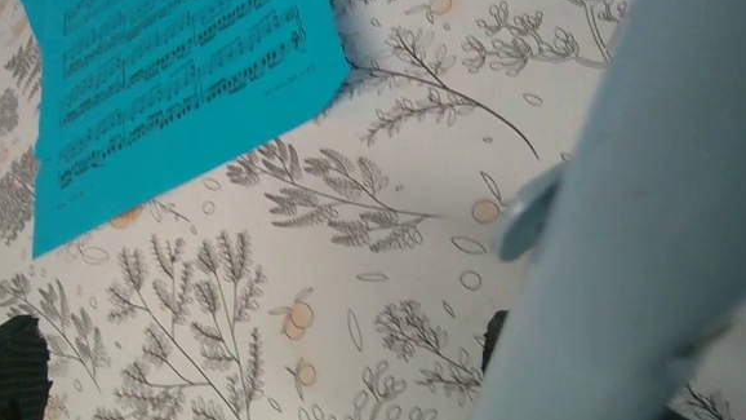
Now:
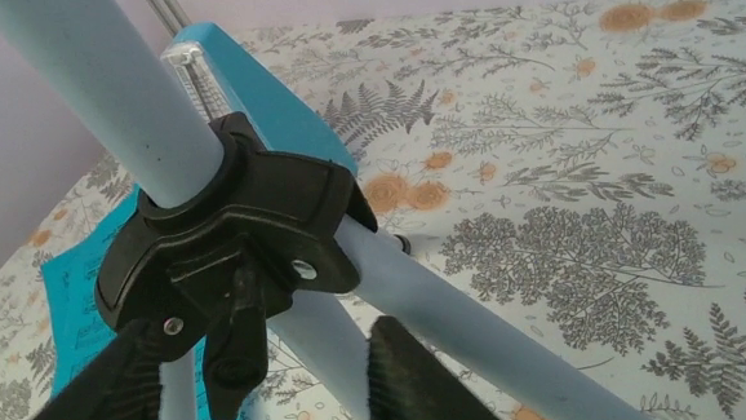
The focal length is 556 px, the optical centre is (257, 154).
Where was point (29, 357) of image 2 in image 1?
[8, 66]
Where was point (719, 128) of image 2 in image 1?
out of view
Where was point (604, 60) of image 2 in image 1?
out of view
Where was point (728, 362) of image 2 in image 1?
out of view
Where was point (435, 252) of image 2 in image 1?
out of view
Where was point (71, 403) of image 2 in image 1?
on the gripper
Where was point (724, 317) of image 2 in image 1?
out of view
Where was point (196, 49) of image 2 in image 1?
out of view
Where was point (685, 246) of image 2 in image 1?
out of view
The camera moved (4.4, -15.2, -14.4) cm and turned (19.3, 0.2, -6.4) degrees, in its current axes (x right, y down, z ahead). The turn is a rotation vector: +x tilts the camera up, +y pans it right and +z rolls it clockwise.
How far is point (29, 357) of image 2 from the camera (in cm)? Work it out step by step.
Same point in image 1: (8, 66)
Lens distortion: small
With the camera's turn undone = (8, 66) rotated by (-19.3, -0.2, 6.4) degrees = (8, 227)
Disparity in y = 227 − 357 = -130 px
Pixels from centre = 227 − 154 = 73 px
Depth = (focal length × move down − pixels from centre × move ahead) / disparity = (556 × (-15.2) − 73 × (-14.4)) / (-130) = (-8451.2 − (-1051.2)) / (-130) = -7400 / (-130) = 56.9 cm
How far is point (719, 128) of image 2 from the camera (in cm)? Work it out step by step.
Same point in image 1: out of view, so can't triangulate
Depth ≈ 37.0 cm
